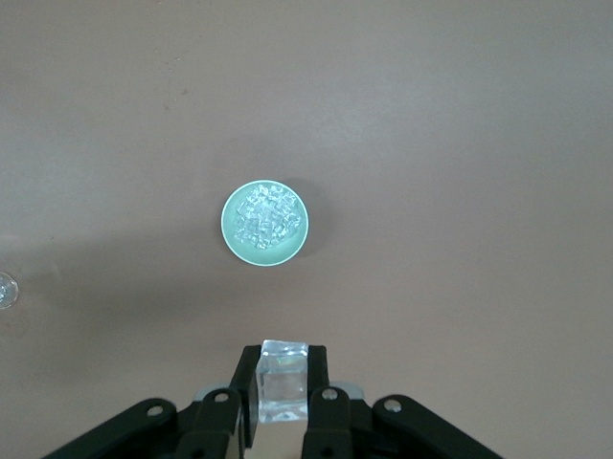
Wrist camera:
[request] Could you estimate how far the spot located at x=232, y=235 is from the camera (cm)?
[reply] roughly 58.9 centimeters
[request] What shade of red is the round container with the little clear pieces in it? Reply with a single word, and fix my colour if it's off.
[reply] Mint
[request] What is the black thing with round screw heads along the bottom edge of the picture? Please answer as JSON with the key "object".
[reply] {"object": "gripper"}
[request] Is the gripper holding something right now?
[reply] Yes, it has a clear block between its fingers.
